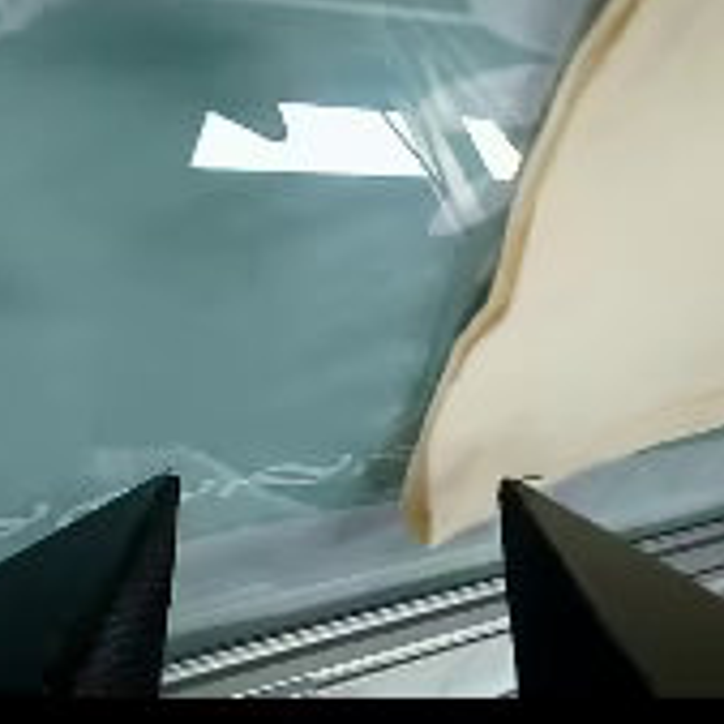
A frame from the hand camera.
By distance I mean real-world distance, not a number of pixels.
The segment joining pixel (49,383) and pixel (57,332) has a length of 1.3 cm.
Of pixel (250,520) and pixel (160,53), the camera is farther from pixel (250,520).
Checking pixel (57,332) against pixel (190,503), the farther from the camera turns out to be pixel (190,503).
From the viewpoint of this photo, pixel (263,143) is 17.4 cm away.
